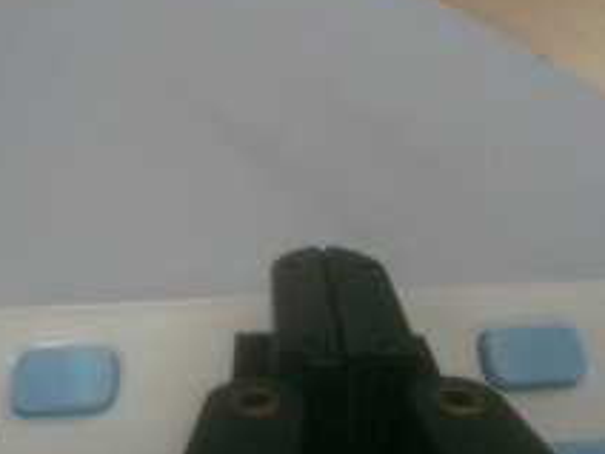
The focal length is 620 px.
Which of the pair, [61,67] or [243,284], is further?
[61,67]

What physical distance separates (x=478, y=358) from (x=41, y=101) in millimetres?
139

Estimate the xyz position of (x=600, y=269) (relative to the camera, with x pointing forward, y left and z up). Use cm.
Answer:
(16.3, -7.6, -1.1)

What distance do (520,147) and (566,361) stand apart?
86 millimetres

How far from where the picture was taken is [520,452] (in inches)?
2.43

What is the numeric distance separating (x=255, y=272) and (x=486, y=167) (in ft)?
0.240

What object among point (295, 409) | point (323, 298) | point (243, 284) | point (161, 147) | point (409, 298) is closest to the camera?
point (295, 409)

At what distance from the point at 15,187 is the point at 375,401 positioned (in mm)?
124

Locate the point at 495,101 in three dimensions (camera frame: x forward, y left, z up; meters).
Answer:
(0.192, -0.057, 0.037)

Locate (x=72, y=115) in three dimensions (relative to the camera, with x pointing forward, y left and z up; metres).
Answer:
(0.176, 0.066, 0.032)

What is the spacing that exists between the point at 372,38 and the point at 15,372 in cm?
14.9

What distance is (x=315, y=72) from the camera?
0.192 meters

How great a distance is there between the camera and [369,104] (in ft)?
0.615

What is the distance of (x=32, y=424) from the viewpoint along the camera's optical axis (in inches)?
3.98

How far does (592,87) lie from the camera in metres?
0.198

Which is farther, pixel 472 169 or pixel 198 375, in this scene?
pixel 472 169

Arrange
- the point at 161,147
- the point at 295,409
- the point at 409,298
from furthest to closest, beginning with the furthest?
the point at 161,147 → the point at 409,298 → the point at 295,409

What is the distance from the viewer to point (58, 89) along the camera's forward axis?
18.1 cm

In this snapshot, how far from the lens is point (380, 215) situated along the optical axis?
167 mm

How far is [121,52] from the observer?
7.50 inches

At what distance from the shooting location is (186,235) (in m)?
0.158
